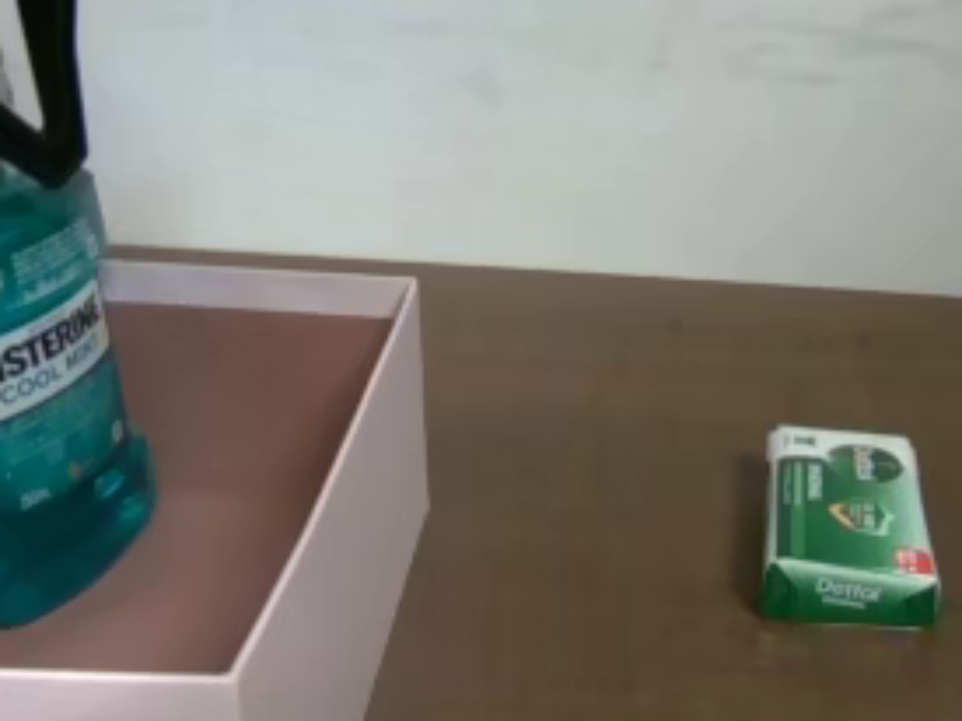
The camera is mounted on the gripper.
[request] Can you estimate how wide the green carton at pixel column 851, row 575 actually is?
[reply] 5.3 centimetres.
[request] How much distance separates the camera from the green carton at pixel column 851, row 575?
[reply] 36.5 centimetres.
